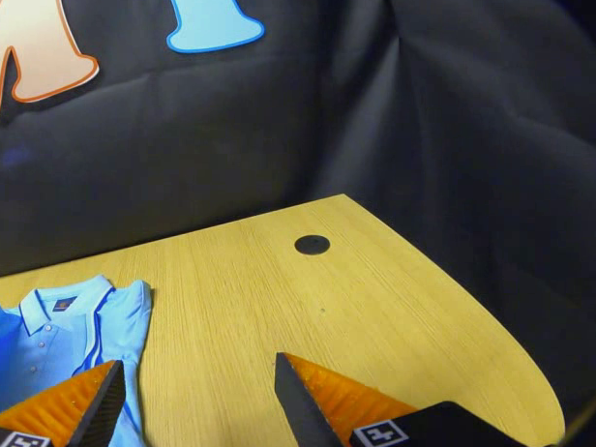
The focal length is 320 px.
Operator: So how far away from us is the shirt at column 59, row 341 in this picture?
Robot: ~28.2 cm
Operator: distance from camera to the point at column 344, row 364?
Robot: ~29.2 cm
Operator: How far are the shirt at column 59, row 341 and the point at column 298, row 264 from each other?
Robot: ~35.4 cm
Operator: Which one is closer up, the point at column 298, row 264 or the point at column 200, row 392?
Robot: the point at column 200, row 392
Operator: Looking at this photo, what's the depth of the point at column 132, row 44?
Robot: ~35.6 cm
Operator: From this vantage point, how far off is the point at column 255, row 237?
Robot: ~50.8 cm
